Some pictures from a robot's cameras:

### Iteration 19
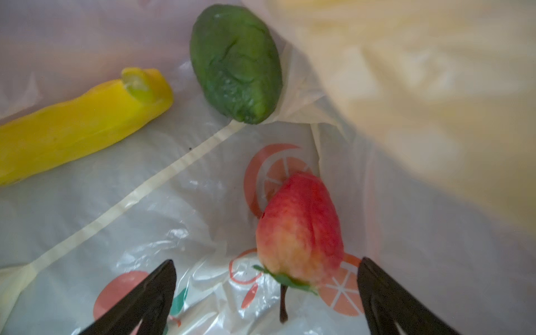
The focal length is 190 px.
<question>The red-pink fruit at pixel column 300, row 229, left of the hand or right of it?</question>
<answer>Easy: right.</answer>
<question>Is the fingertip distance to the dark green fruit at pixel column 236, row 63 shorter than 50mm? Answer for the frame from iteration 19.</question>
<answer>Nope</answer>
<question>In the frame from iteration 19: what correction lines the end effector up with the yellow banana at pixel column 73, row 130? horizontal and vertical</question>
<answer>The offset is 123mm left and 50mm up.</answer>

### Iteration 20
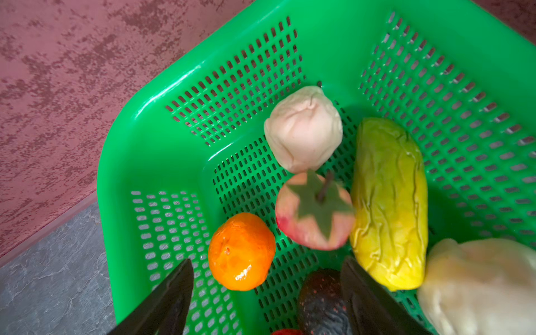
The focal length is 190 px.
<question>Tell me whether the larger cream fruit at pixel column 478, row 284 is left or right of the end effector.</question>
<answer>Right!</answer>
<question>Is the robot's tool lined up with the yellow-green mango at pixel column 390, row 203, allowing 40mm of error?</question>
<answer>Nope</answer>
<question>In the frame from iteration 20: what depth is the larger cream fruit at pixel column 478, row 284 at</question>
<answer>Estimated at 99mm.</answer>
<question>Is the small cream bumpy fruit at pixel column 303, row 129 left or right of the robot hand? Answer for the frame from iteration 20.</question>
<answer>Going by the photo, right.</answer>
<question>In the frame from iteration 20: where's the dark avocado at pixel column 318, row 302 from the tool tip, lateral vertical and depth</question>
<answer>Move 38mm right, 47mm down and 11mm forward.</answer>
